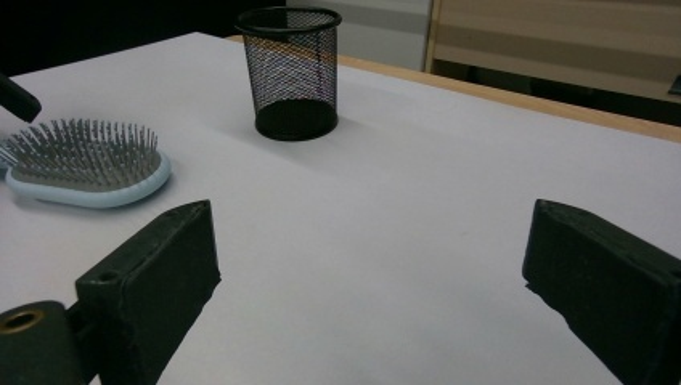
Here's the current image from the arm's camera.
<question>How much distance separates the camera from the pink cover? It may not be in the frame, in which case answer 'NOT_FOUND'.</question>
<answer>NOT_FOUND</answer>
<question>Can the camera see the hairbrush right now? Write 1 for yes and 0 for no.</question>
<answer>1</answer>
